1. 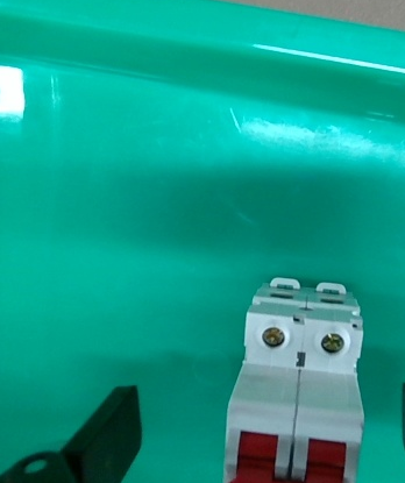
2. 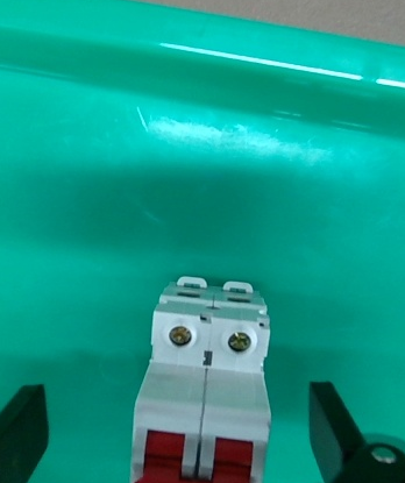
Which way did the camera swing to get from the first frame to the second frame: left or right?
right
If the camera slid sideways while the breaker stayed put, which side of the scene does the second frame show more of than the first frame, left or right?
right
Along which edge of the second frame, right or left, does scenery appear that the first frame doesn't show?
right
